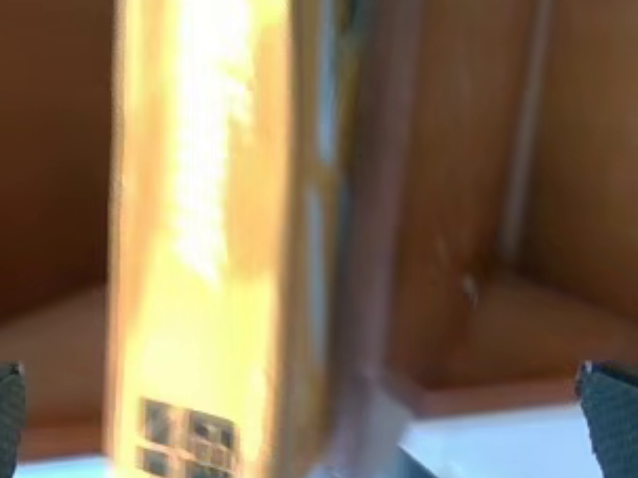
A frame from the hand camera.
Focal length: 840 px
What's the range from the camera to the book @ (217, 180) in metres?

0.125

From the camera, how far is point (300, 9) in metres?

0.128

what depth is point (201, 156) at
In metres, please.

0.124

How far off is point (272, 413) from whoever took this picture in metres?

0.138

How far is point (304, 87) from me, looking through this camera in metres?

0.129

